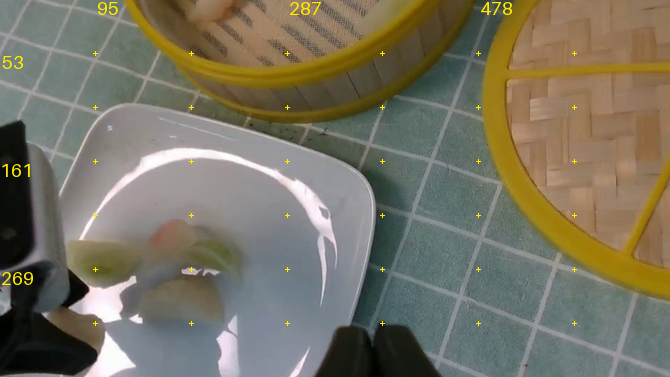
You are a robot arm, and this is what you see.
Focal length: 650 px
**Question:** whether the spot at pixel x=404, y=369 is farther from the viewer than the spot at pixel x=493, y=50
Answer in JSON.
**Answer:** {"result": false}

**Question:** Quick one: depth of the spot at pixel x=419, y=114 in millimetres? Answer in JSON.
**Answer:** {"result_mm": 449}

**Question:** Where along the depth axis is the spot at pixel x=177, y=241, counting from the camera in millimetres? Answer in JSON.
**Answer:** {"result_mm": 455}

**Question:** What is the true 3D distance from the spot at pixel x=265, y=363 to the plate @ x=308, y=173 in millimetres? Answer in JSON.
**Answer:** {"result_mm": 131}

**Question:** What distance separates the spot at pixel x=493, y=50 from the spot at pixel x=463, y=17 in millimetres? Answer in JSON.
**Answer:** {"result_mm": 36}

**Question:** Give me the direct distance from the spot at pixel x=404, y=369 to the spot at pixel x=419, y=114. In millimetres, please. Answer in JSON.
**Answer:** {"result_mm": 365}

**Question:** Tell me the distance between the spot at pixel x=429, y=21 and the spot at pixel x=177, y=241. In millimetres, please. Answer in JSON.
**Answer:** {"result_mm": 226}

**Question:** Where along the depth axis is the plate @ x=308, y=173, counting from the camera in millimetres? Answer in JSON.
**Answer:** {"result_mm": 448}

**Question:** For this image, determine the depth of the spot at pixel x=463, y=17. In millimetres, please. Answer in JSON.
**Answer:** {"result_mm": 455}

